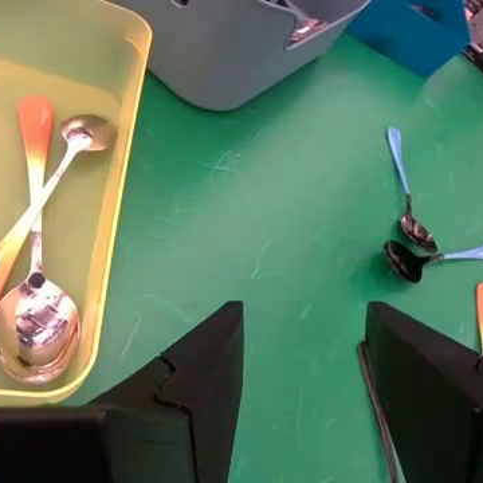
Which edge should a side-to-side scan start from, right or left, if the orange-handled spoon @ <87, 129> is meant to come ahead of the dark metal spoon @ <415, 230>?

left

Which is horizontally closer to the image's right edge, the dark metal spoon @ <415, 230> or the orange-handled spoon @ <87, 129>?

the dark metal spoon

